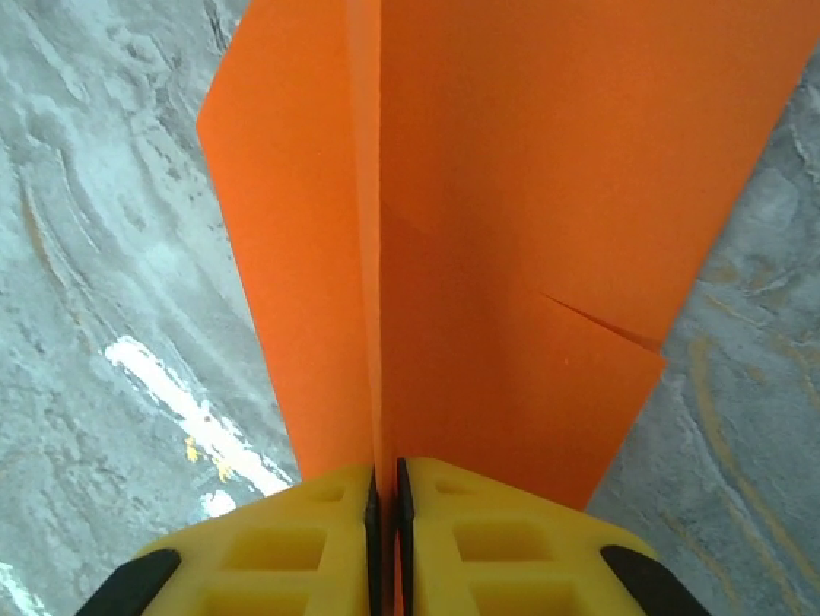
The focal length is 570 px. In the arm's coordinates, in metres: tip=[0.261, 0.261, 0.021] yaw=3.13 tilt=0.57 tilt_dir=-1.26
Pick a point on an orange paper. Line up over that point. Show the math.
Orange paper: pixel (485, 133)
Going straight down, the gripper lands at: (390, 487)
Gap right in the picture ≈ 0.017 m
Gap up in the picture ≈ 0.059 m
Picture right, in the arm's axes = (cos(yaw), sin(yaw)) = (cos(3.13), sin(3.13)) = (-1.000, 0.012)
Picture up, in the arm's axes = (-sin(yaw), cos(yaw)) = (-0.012, -1.000)
Move = gap right × picture right + gap up × picture up = 0.017 × (-1.000, 0.012) + 0.059 × (-0.012, -1.000) = (-0.018, -0.059) m
Goal = tip + move = (0.261, 0.261) + (-0.018, -0.059) = (0.243, 0.202) m
Distance to move = √((-0.018)² + (-0.059)²) = 0.062 m
Lined up before moving (within 0.02 m)? 0.062 ≥ 0.02, so no
